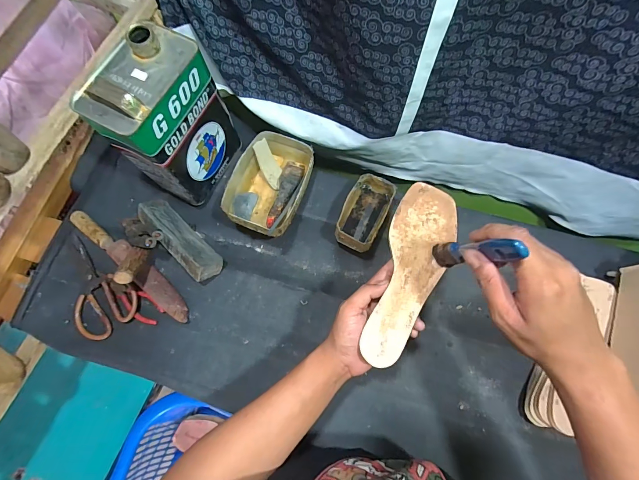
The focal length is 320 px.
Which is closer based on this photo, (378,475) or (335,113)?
(378,475)

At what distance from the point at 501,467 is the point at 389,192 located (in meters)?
0.47

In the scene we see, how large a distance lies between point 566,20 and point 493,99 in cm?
16.1

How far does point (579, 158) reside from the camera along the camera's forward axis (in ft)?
2.19

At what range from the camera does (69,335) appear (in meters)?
0.55

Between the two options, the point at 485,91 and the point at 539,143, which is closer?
the point at 485,91

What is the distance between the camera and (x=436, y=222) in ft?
1.38

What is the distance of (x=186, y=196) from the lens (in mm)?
600

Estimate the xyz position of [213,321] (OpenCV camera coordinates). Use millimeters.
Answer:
(-186, 143, 564)

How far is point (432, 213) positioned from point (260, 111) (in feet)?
1.64

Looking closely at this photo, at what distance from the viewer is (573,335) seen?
10.26 inches

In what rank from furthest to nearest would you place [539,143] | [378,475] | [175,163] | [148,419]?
[148,419] > [539,143] > [175,163] > [378,475]

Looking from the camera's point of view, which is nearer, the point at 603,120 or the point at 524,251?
the point at 524,251

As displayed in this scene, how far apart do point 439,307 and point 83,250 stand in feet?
2.18

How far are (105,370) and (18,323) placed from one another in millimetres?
300

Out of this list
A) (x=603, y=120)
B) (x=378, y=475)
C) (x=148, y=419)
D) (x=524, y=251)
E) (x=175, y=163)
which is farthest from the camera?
(x=148, y=419)

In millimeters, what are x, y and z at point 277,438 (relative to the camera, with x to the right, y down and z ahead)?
(-48, 223, 361)

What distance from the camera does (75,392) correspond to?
31.19 inches

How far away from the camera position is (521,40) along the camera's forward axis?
491 mm

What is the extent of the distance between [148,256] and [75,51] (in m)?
0.66

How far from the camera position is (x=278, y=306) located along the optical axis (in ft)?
1.88

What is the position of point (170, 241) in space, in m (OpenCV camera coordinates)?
(-0.263, 0.003, 0.566)

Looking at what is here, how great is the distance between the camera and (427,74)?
0.54 meters
